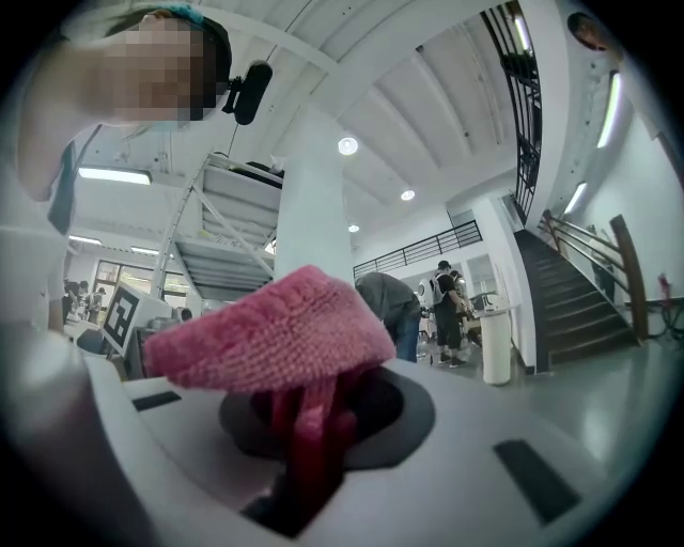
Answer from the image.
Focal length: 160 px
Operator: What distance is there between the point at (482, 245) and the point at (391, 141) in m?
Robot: 4.20
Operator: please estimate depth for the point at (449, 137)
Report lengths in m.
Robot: 3.61
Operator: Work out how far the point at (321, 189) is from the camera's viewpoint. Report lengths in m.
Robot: 0.66
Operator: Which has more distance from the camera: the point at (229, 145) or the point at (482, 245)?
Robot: point at (482, 245)
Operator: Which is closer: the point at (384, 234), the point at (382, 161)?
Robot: point at (382, 161)
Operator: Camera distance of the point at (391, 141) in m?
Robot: 3.98
